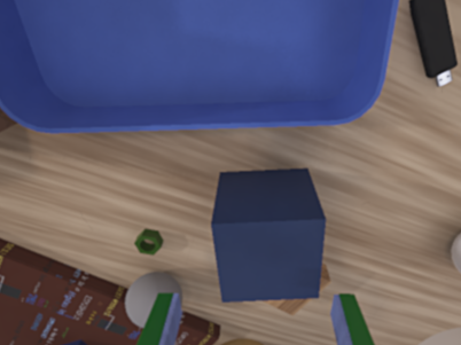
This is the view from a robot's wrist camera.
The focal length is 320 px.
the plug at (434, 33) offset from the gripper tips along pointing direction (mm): 81
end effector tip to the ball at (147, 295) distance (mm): 105
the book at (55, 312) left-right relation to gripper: left
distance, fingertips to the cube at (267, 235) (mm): 33
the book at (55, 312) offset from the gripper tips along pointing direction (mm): 67
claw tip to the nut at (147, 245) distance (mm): 117
